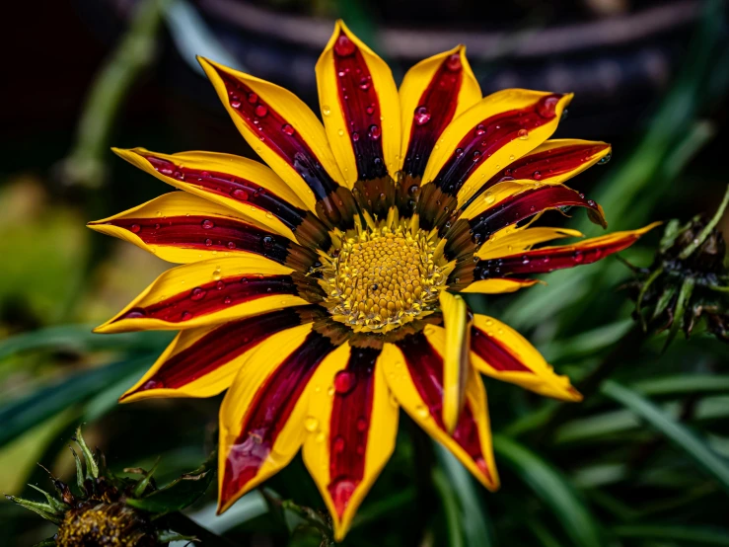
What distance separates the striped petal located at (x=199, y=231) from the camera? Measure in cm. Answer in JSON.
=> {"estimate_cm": 15.9}
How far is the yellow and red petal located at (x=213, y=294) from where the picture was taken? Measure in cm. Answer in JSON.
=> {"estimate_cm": 15.2}
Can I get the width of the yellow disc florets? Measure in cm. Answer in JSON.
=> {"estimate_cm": 2.0}
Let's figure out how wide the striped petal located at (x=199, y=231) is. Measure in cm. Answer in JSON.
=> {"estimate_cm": 0.9}
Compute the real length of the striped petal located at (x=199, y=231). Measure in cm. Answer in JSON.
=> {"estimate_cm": 3.3}
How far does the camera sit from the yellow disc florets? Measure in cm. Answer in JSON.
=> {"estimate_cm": 17.4}
